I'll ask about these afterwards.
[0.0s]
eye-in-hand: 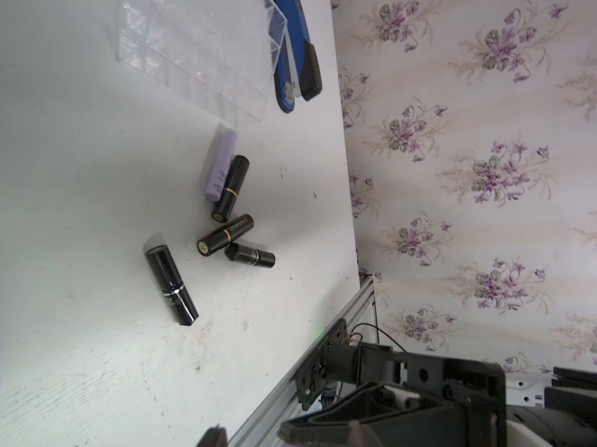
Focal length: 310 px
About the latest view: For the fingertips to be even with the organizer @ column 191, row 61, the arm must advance 0.31 m.
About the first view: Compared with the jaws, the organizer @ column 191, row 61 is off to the left.
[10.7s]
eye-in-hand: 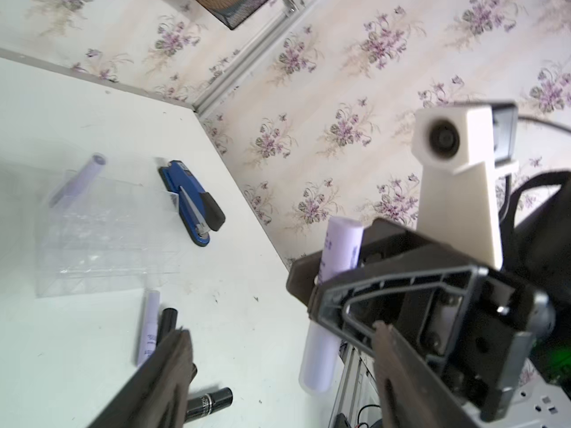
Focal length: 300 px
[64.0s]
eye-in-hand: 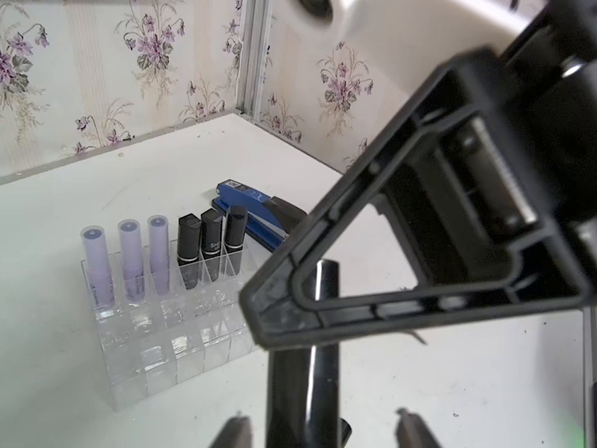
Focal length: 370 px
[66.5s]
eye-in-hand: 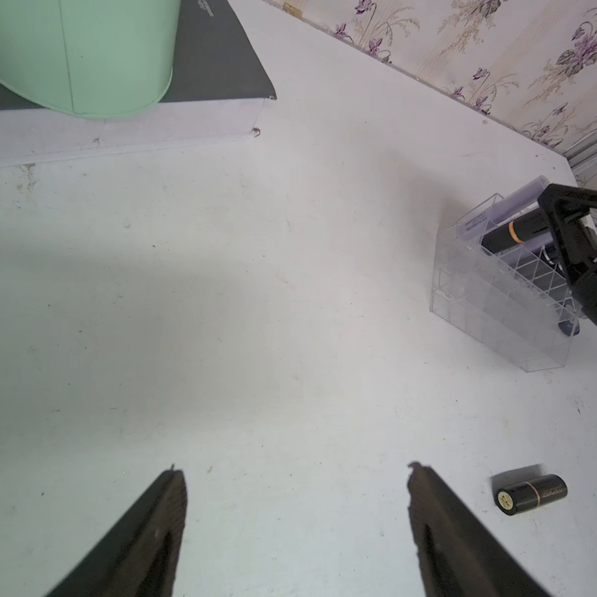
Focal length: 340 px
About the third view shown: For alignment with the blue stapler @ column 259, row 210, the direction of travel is left.
